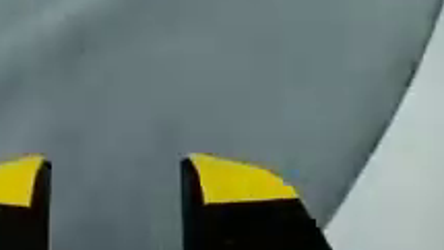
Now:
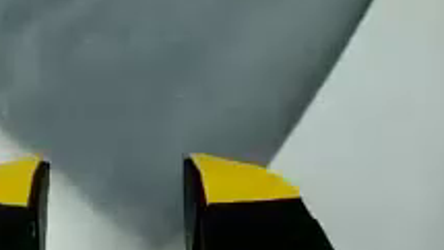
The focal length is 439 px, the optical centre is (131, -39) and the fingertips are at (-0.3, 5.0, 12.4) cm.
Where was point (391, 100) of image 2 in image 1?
[423, 200]
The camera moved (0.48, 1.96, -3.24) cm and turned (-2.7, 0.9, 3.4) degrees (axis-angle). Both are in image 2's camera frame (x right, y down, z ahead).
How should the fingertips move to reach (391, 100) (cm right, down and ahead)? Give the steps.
Match in image 1: (423, 200)
Lens distortion: too large to triangulate
Depth ≈ 17.7 cm
Right of the camera ≈ 12.6 cm
Down from the camera ≈ 6.7 cm
From the fingertips = (right, down, depth) − fingertips = (12.6, 6.7, 17.7) − (-0.3, 5.0, 12.4) = (12.9, 1.7, 5.3) cm
Between the fingers? no
